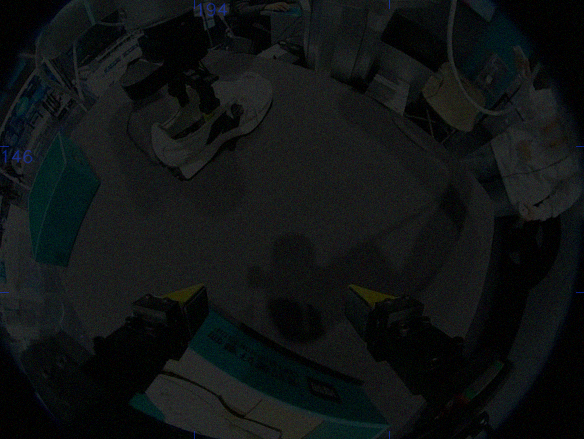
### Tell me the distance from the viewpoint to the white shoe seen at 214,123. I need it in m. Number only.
0.294

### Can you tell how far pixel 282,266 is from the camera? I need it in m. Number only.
0.307

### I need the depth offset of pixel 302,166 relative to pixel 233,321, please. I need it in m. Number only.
0.073

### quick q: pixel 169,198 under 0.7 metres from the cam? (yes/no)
Yes.

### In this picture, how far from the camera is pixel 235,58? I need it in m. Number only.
0.458

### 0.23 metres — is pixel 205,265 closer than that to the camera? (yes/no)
No.

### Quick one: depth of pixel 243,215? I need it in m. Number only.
0.327

